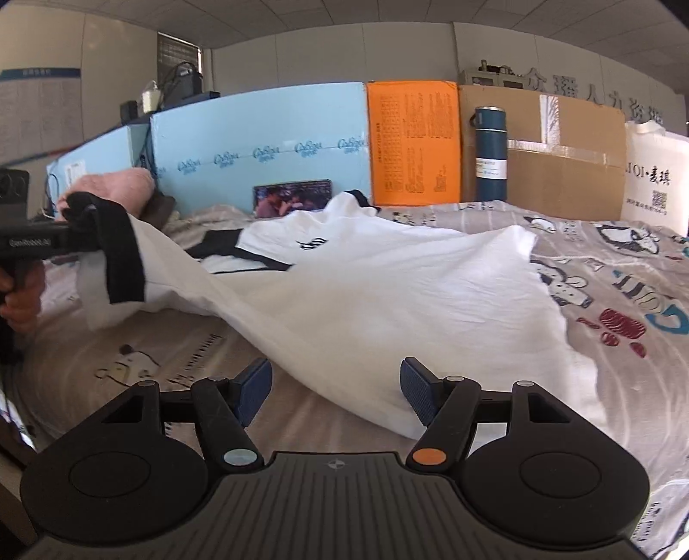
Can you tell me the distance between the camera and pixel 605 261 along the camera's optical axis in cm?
31.5

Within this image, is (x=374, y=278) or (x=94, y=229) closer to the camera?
(x=94, y=229)

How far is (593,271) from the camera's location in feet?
0.93

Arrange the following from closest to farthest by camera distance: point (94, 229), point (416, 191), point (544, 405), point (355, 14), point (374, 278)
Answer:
point (544, 405)
point (94, 229)
point (374, 278)
point (416, 191)
point (355, 14)

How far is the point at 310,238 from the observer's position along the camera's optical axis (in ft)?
1.41

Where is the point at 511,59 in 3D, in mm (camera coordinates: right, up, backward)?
(2250, 2873, -2822)

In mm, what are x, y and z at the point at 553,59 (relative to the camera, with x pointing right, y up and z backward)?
(2885, 2974, -2637)

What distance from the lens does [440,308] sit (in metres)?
0.23

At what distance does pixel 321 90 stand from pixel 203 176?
0.30 meters

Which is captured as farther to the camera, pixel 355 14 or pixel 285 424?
pixel 355 14

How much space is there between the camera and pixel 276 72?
11.391 ft

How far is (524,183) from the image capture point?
579 millimetres

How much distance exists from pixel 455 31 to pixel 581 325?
4.37 meters

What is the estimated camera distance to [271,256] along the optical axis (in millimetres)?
383

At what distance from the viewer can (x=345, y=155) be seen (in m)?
0.61

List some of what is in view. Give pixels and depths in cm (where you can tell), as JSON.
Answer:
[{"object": "cardboard box", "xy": [567, 163], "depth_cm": 51.6}, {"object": "white bag", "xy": [654, 172]}, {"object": "dark blue bottle", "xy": [491, 150], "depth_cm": 51.7}, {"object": "pink cloth", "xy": [125, 185], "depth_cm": 49.1}, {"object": "phone", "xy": [293, 197], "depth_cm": 62.6}, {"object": "grey cartoon-print sheet", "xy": [624, 279]}]

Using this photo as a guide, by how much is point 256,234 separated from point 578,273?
0.42 metres

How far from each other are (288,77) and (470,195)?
3.90 meters
